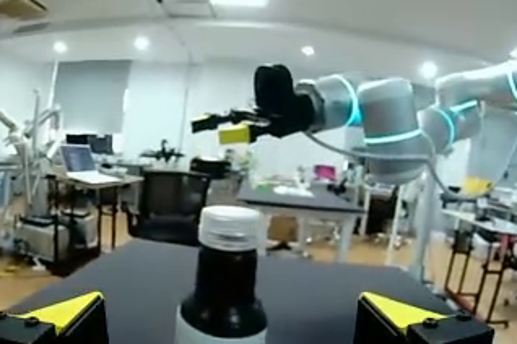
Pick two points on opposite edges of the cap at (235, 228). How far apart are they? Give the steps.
Physical size: about 3.7 cm
Endpoints: (199, 228), (260, 228)
Size in the image = 260 - 199 = 61 px
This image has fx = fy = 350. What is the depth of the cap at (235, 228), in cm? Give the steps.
Depth = focal length * physical size / size in the image = 350 * 3.7 / 61 = 21.2 cm
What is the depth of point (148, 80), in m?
5.011
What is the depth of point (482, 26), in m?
2.517
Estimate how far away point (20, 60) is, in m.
4.568
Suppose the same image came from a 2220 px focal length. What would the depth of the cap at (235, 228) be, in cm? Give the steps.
Depth = focal length * physical size / size in the image = 2220 * 3.7 / 61 = 134.7 cm
